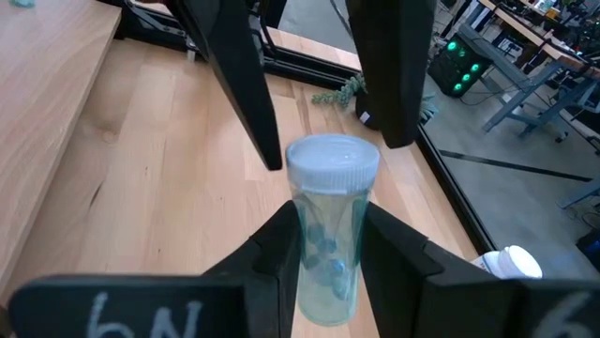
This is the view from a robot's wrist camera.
Tell me if the white cap would slide into a 1cm opening without touching the sides. Answer: no
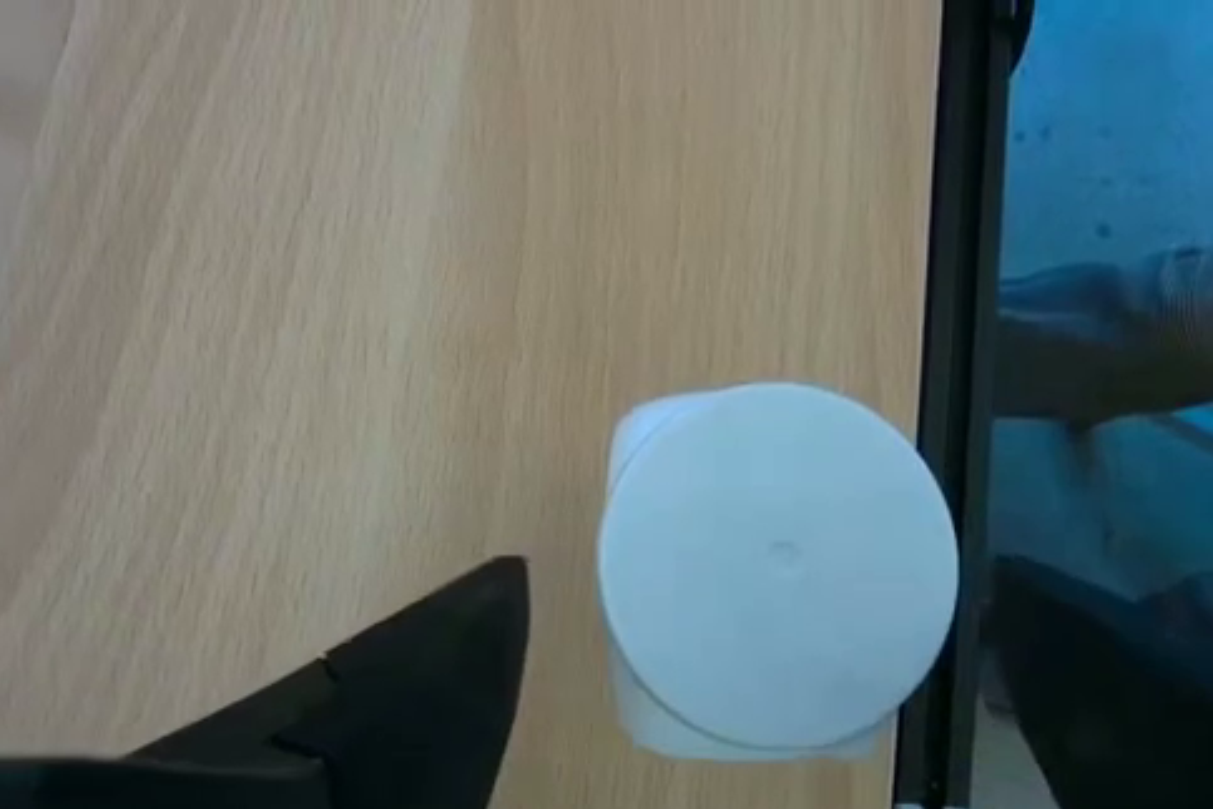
Tell me if the white bottle would slide into a 10cm opening without touching the sides. Answer: yes
